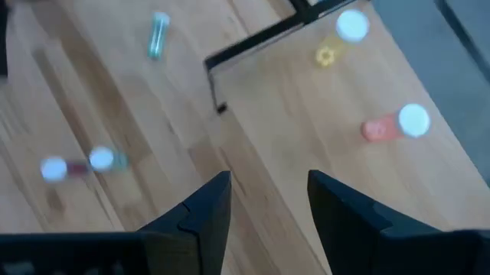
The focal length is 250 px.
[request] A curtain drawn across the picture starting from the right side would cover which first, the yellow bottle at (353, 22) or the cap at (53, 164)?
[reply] The yellow bottle
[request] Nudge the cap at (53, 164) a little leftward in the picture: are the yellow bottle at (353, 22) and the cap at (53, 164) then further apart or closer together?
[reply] Further apart
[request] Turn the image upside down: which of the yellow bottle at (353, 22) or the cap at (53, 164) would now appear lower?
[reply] The yellow bottle
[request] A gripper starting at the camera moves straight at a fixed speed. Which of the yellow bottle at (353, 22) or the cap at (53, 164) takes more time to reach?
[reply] The cap
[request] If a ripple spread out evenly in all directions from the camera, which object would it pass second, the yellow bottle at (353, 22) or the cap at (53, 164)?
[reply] The cap
